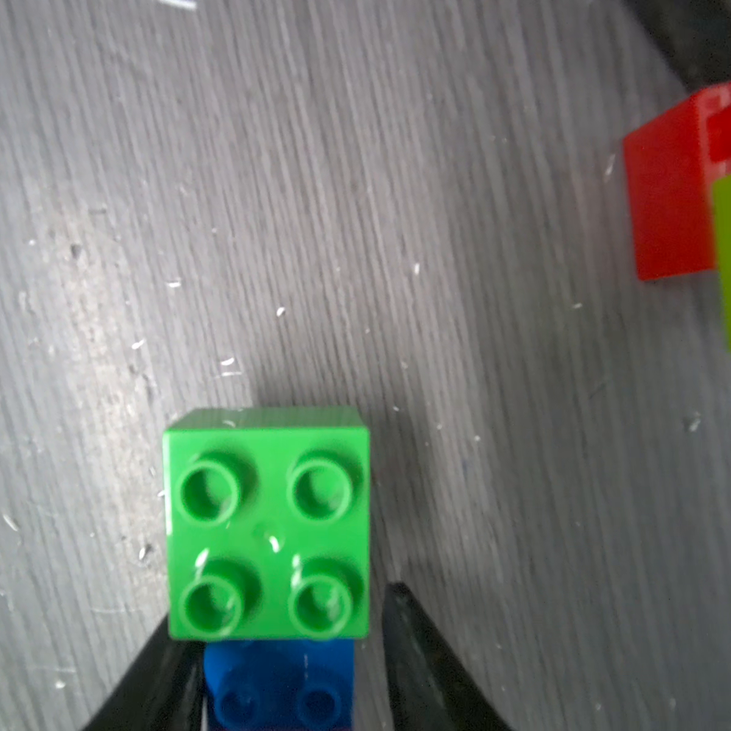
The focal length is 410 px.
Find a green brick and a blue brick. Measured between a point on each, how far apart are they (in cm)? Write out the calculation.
Green brick: pixel (268, 519), depth ≈ 6.6 cm
Blue brick: pixel (280, 683), depth ≈ 7.6 cm
Gap in the image plane ≈ 3.2 cm
Depth gap = 7.6 − 6.6 = 1.0 cm
Distance = √(gap in the image plane² + depth gap²) = √(3.2² + 1.0²) = 3.4 cm
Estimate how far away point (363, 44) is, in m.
0.09
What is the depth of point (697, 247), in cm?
8.2
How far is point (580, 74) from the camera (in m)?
0.09
